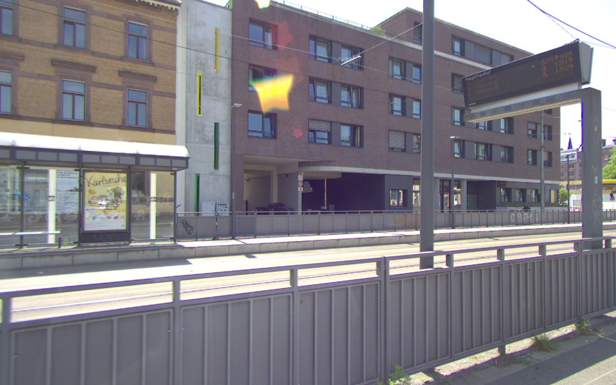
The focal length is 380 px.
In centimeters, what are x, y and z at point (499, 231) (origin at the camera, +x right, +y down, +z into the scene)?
(946, 187, 1852)

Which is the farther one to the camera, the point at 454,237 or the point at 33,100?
the point at 33,100

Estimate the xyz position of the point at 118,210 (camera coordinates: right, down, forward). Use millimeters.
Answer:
(-5944, 542, 11779)

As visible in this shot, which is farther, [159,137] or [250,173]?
[250,173]

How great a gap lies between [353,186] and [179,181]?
16372 millimetres

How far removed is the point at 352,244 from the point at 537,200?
30892 mm

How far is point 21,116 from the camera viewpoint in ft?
60.5

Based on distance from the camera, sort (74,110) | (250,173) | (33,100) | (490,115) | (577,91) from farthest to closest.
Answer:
(250,173), (74,110), (33,100), (490,115), (577,91)

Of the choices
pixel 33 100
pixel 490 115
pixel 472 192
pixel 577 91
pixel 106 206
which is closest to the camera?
pixel 577 91

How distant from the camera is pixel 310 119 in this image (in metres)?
27.1

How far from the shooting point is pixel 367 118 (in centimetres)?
2948

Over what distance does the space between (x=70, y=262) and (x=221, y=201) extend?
1364 cm

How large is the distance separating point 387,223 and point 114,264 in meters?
12.0

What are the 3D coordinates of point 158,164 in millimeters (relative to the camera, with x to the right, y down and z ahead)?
(-4283, -774, 10790)

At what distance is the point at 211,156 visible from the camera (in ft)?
76.7

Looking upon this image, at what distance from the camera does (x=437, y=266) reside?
9454 mm

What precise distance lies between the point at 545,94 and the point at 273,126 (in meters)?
21.7

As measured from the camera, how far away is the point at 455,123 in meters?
34.9

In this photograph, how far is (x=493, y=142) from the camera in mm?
38155

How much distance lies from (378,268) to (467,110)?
4727 mm

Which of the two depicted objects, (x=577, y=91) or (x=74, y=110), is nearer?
(x=577, y=91)

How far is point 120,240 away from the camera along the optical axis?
11.8 metres

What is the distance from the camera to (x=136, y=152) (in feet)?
34.7
